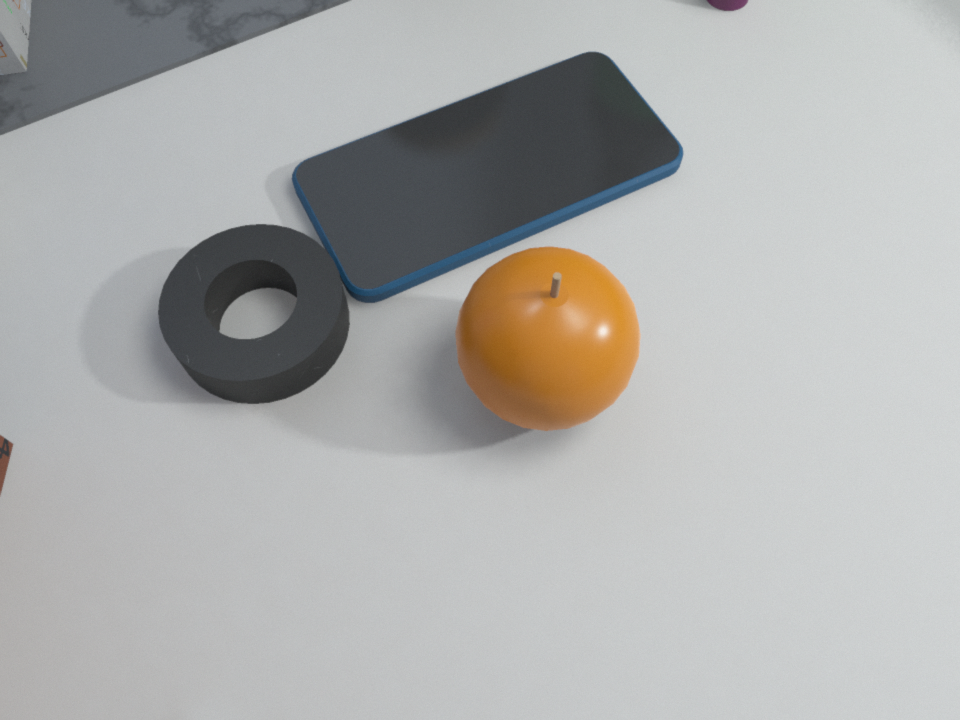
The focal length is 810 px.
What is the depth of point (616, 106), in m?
0.334
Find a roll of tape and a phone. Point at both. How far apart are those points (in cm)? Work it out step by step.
Roll of tape: at (238, 275), depth ≈ 29.2 cm
Phone: at (482, 174), depth ≈ 31.8 cm
Offset across the image ≈ 9.8 cm
Depth offset = 31.8 - 29.2 = 2.6 cm
Straight-line distance = sqrt(offset across the image^2 + depth offset^2) = sqrt(9.8^2 + 2.6^2) = 10.1 cm
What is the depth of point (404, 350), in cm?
29.2
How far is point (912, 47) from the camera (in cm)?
36.2
